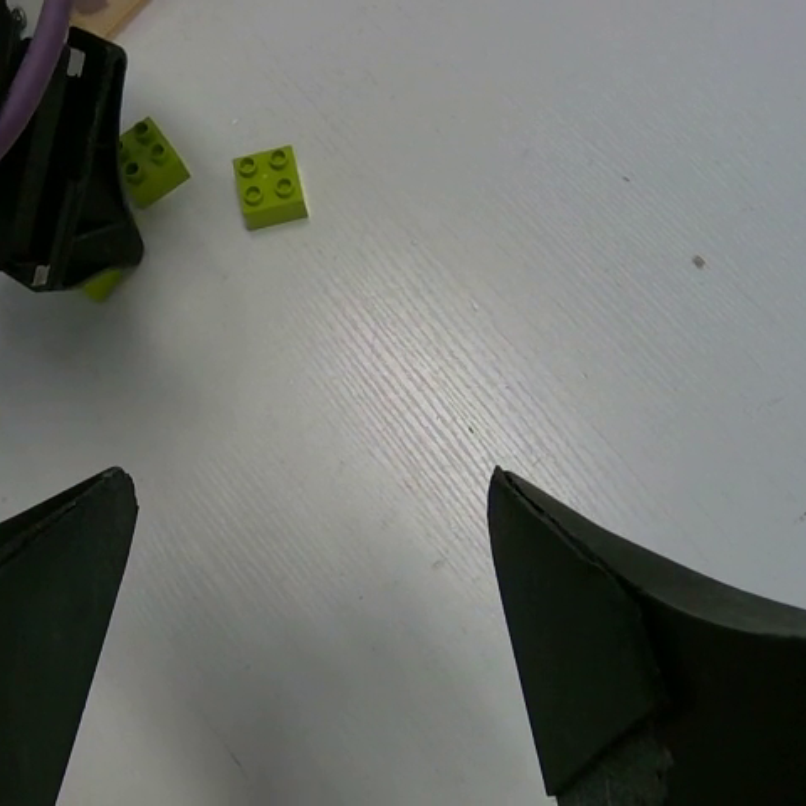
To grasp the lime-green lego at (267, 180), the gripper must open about 3.1 centimeters.
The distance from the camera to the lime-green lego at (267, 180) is 33.1 centimeters.
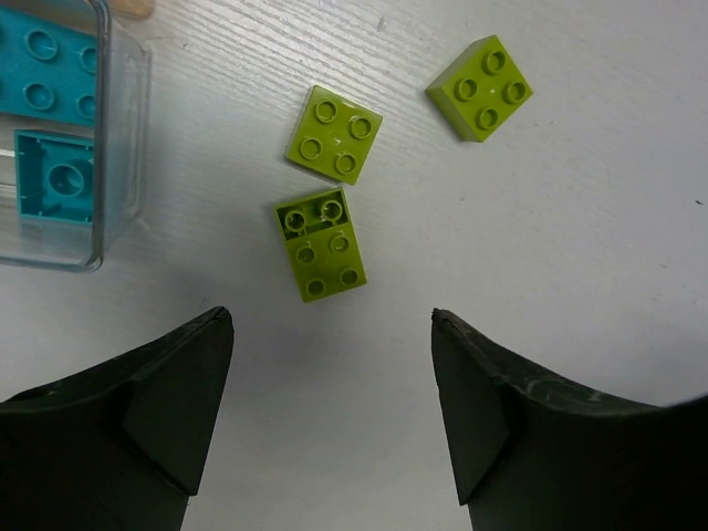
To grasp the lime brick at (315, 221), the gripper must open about 3.1 centimeters.
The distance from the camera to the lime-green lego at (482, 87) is 18.6 centimeters.
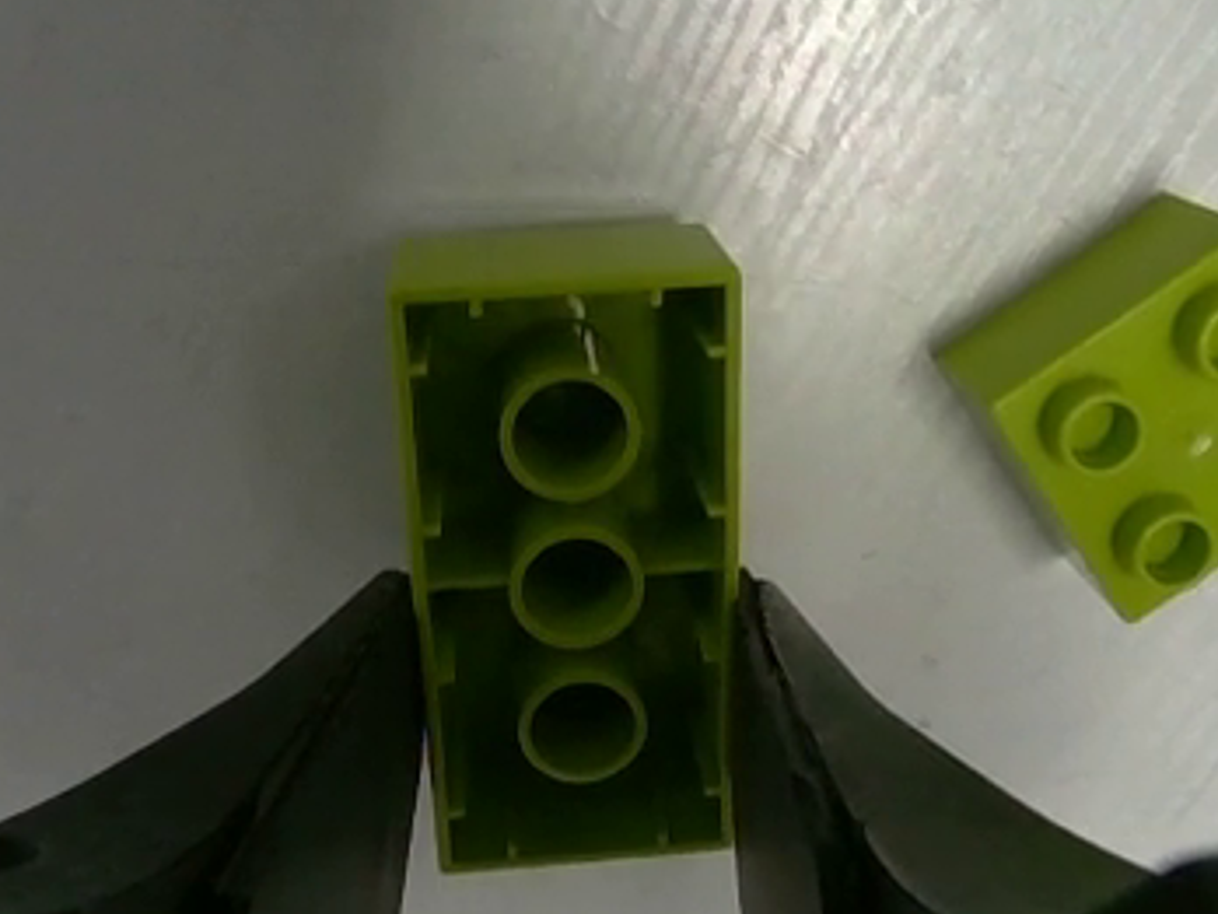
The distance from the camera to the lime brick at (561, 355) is 12.6 centimeters.
